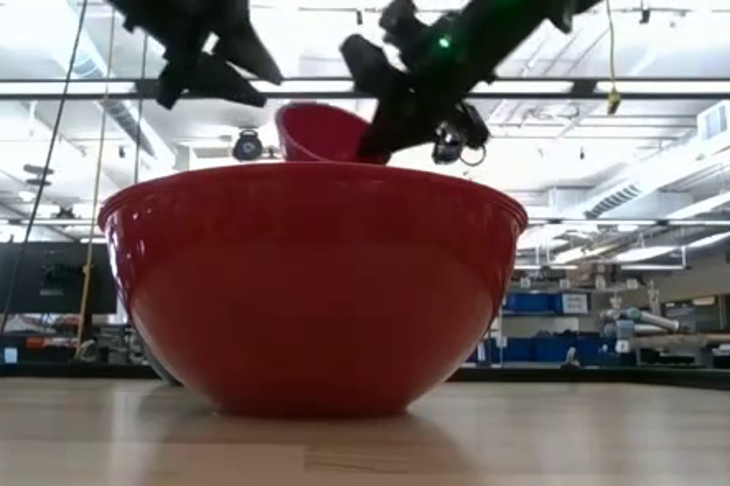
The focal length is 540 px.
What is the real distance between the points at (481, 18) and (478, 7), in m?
0.010
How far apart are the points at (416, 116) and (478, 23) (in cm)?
10.2
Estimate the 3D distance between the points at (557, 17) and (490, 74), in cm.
6.7
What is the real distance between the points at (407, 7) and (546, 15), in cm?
11.9
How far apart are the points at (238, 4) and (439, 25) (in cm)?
17.6
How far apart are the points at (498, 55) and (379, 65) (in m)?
0.103
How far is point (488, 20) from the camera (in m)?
0.428
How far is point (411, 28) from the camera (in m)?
0.481
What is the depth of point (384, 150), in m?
0.535
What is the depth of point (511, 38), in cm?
43.4
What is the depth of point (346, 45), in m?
0.449
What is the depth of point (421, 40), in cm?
47.4
